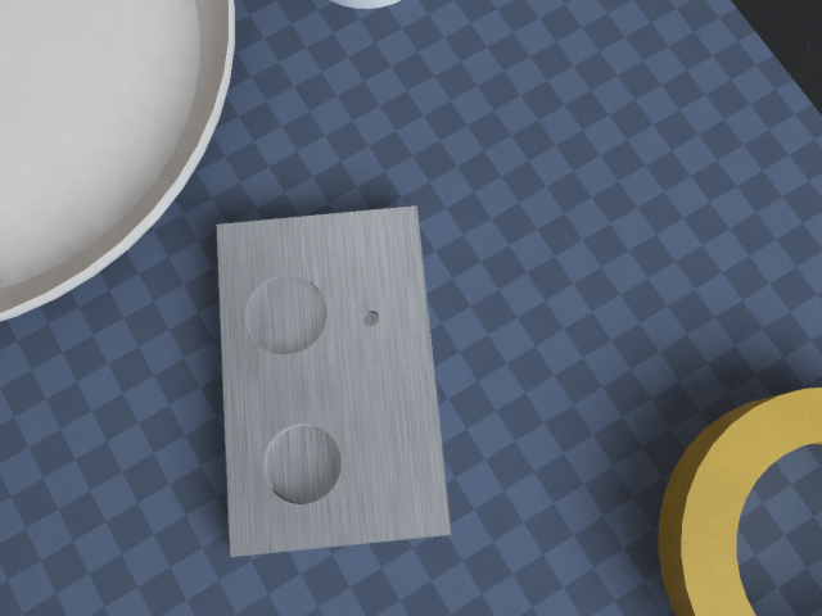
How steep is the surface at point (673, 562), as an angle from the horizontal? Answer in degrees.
90 degrees.
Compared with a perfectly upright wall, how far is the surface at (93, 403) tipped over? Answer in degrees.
90 degrees.
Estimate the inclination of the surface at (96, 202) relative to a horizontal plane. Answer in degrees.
0 degrees.
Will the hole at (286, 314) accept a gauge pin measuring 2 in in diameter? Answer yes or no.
No.
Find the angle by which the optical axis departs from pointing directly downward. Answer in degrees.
13 degrees.
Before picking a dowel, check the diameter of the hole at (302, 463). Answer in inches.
1 in.
